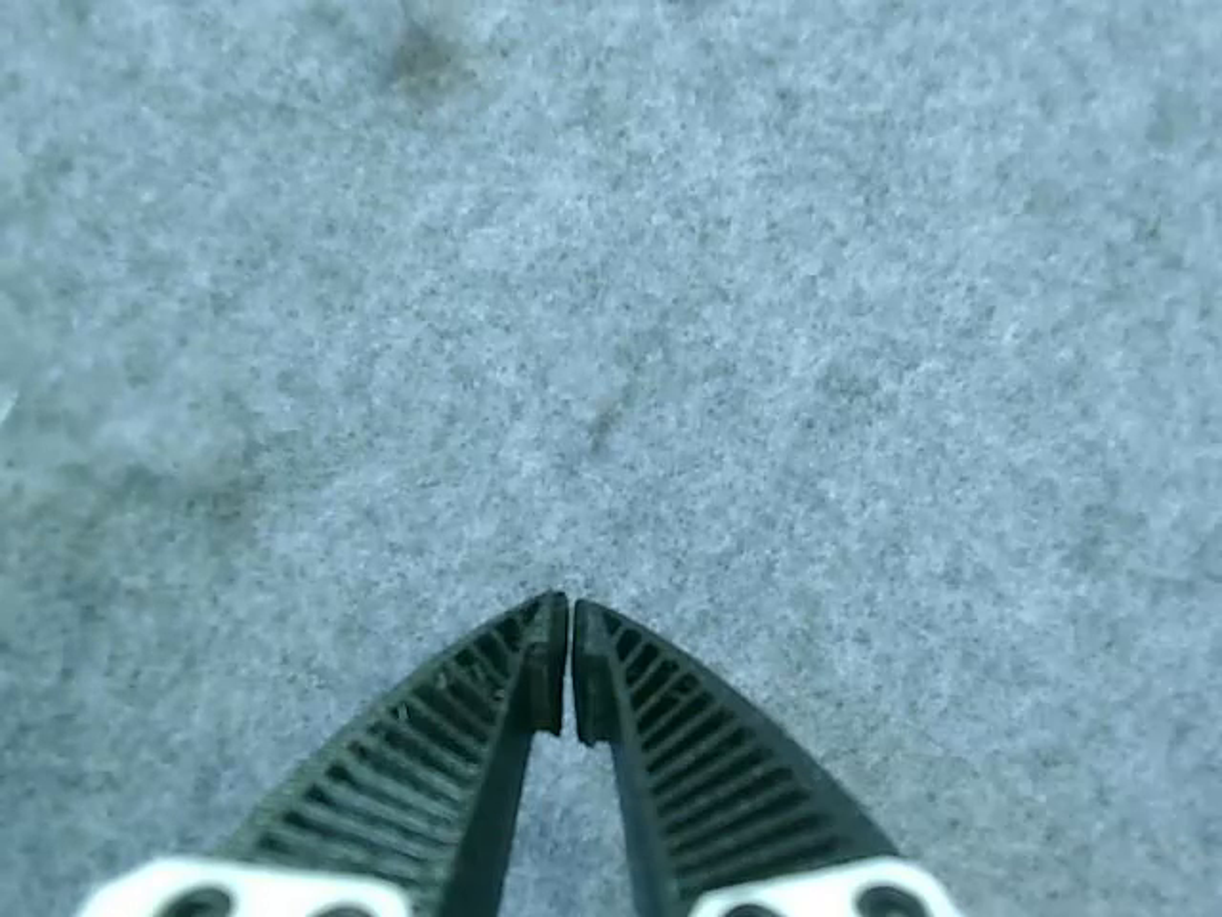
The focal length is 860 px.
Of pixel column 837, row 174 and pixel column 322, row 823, pixel column 837, row 174 is lower.
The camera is 143 mm above the floor.
